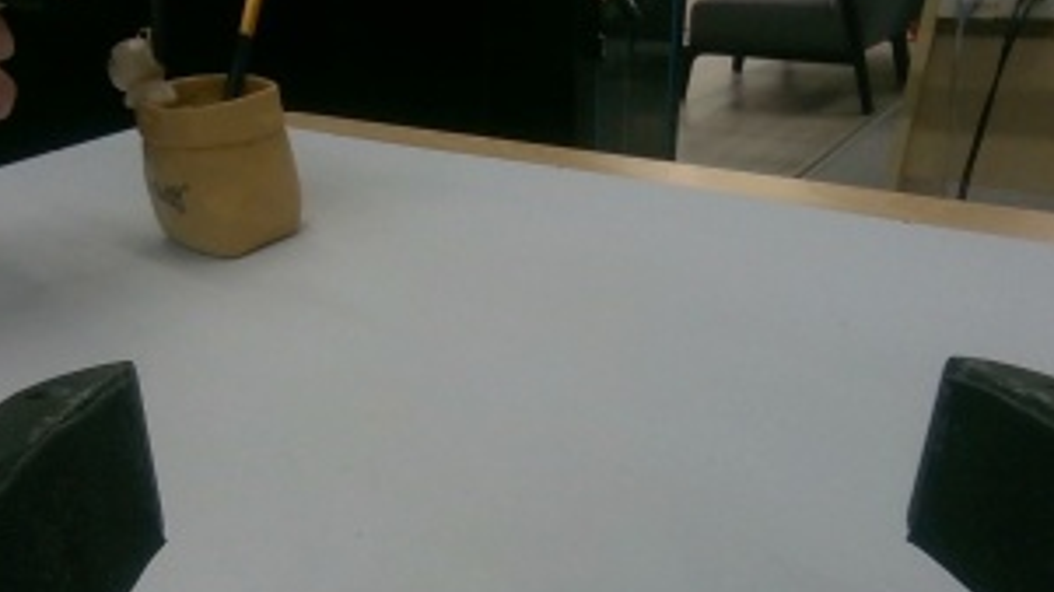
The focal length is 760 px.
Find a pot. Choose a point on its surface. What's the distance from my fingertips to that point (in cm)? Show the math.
Where the fingertips would meet: pixel (539, 450), depth: about 11.2 cm
Pot: pixel (222, 162), depth: about 37.2 cm
Forward = object depth - fingertip depth = 37.2 - 11.2 = 26.0 cm
Right of the fingertips: about -13.5 cm
Down from the fingertips: about -12.6 cm
Straight-line distance = sqrt(forward^2 + right^2 + down^2) = sqrt(26.0^2 + (-13.5)^2 + (-12.6)^2) = 31.9 cm
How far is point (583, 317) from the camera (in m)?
0.32
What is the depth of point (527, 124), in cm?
156.5
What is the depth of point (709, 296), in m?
0.33
